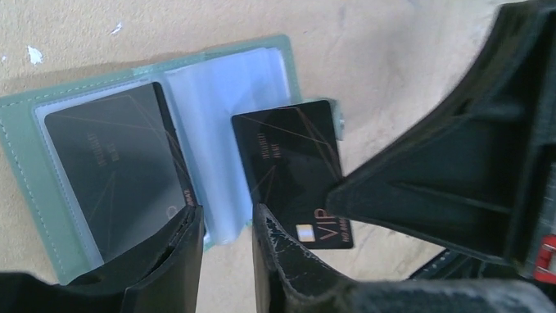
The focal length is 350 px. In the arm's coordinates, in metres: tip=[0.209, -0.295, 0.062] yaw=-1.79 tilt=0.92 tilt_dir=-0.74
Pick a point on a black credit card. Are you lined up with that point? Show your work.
Black credit card: at (290, 154)
Going straight down, the gripper lands at: (189, 198)
Error right in the image ≈ 0.047 m
Error up in the image ≈ 0.022 m
Image right, in the arm's axes = (cos(yaw), sin(yaw)) = (cos(-1.79), sin(-1.79)) = (-0.217, -0.976)
Image up, in the arm's axes = (-sin(yaw), cos(yaw)) = (0.976, -0.217)
Move = error right · image right + error up · image up = 0.047 · (-0.217, -0.976) + 0.022 · (0.976, -0.217) = (0.011, -0.051) m
Goal = tip + move = (0.209, -0.295) + (0.011, -0.051) = (0.220, -0.346) m
Length of the move = √(0.011² + (-0.051)²) = 0.052 m
Lined up (within 0.02 m)? 0.052 ≥ 0.02, so no
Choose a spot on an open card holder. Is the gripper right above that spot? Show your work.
Open card holder: at (15, 146)
Going straight down, the gripper lands at: (189, 198)
Error right in the image ≈ -0.074 m
Error up in the image ≈ 0.028 m
Image right, in the arm's axes = (cos(yaw), sin(yaw)) = (cos(-1.79), sin(-1.79)) = (-0.217, -0.976)
Image up, in the arm's axes = (-sin(yaw), cos(yaw)) = (0.976, -0.217)
Move = error right · image right + error up · image up = -0.074 · (-0.217, -0.976) + 0.028 · (0.976, -0.217) = (0.043, 0.066) m
Goal = tip + move = (0.209, -0.295) + (0.043, 0.066) = (0.252, -0.229) m
Length of the move = √(0.043² + 0.066²) = 0.079 m
Lined up (within 0.02 m)? 0.079 ≥ 0.02, so no
